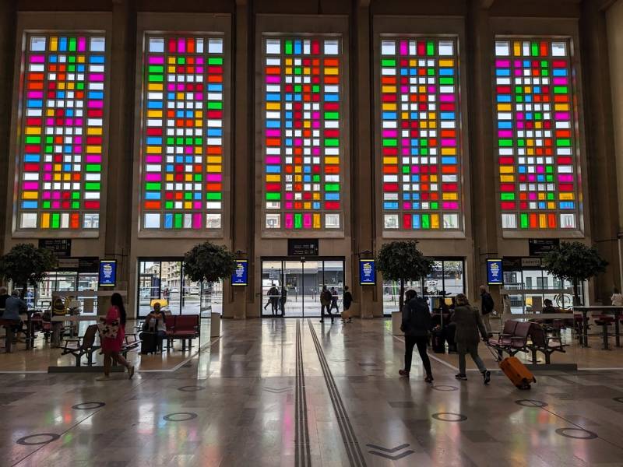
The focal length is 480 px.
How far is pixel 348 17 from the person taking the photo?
86.0 ft

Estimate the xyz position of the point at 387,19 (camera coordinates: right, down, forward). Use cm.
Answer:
(417, -1173, 2614)

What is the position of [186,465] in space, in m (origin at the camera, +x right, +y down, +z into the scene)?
(-1.15, 2.14, 4.40)

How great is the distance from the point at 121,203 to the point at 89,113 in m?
5.44

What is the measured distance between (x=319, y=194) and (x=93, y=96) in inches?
518

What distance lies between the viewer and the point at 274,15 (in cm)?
2603

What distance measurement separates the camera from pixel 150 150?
2528cm

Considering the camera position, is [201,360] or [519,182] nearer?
[201,360]

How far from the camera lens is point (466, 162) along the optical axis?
25.6 metres

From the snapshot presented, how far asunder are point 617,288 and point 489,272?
6.41 metres

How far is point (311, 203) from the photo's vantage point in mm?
25484

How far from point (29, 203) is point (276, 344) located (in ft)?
59.9

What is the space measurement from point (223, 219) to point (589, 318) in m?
17.1

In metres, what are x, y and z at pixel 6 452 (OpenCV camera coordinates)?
(-3.03, 2.18, 4.73)

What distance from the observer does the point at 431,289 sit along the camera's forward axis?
83.0 feet

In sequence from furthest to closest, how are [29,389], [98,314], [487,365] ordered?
[98,314]
[487,365]
[29,389]

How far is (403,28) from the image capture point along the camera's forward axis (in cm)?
2614

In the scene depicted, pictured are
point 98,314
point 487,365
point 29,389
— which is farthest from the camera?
point 98,314

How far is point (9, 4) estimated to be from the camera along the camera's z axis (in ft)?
81.9

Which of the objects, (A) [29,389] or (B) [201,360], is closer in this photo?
(A) [29,389]

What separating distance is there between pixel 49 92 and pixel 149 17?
6666 mm

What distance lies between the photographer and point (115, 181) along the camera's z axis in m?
24.0
